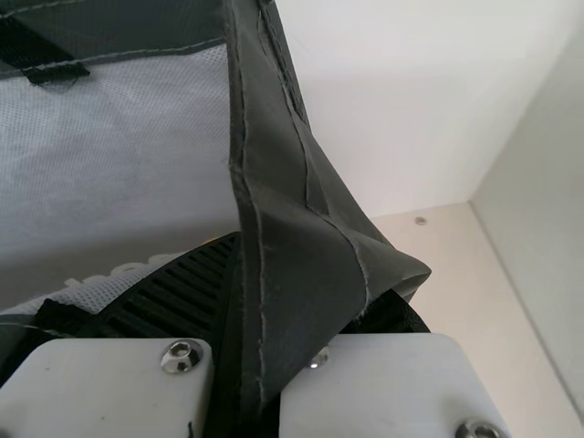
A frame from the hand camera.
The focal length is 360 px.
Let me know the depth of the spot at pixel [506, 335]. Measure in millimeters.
Estimated at 443 mm.
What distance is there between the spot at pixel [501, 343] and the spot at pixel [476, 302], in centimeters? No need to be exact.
That's roughly 6 cm.
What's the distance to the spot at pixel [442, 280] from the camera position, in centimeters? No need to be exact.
That's 49 cm.
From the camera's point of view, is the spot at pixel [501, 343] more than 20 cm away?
yes
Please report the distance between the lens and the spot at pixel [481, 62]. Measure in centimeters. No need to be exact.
34 cm.
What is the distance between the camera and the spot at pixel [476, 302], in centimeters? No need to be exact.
Roughly 47 cm.
